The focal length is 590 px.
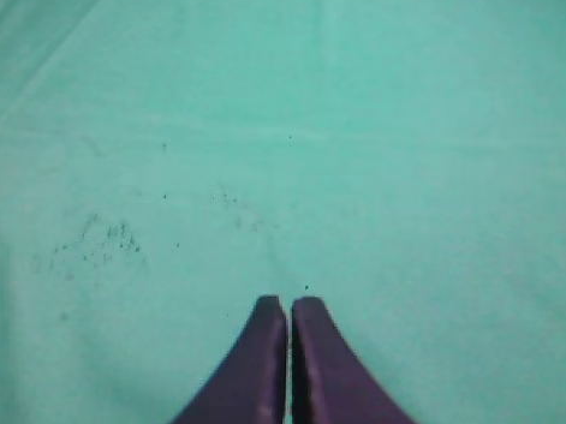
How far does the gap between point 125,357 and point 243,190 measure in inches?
4.71

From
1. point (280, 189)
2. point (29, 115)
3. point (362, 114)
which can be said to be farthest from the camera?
point (29, 115)

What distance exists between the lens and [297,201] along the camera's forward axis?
34.2cm

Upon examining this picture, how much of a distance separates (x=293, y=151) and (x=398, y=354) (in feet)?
0.514

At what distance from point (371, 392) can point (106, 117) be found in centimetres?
38.2

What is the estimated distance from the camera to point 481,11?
490mm

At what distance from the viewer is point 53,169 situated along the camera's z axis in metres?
0.386

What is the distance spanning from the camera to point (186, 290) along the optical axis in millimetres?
302

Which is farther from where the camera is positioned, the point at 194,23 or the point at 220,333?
the point at 194,23

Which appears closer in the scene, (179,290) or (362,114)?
(179,290)

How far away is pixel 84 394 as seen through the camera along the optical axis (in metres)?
0.265

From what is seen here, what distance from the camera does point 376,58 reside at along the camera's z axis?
451 millimetres

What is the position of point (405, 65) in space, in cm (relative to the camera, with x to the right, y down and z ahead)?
(9.3, -11.1, 43.9)

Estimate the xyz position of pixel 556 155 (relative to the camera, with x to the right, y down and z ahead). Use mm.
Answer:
(162, -34, 348)

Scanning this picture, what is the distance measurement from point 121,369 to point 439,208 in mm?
182

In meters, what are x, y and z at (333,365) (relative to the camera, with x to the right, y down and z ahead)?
(0.007, 0.023, 0.089)

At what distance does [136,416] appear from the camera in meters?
0.256

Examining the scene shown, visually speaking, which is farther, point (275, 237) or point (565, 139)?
point (565, 139)

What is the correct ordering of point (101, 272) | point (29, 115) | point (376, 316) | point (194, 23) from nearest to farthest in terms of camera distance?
point (376, 316)
point (101, 272)
point (29, 115)
point (194, 23)

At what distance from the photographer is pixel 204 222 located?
336 millimetres

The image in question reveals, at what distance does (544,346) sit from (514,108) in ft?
0.597

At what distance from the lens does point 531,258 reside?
29.4cm

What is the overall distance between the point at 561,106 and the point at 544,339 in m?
0.186
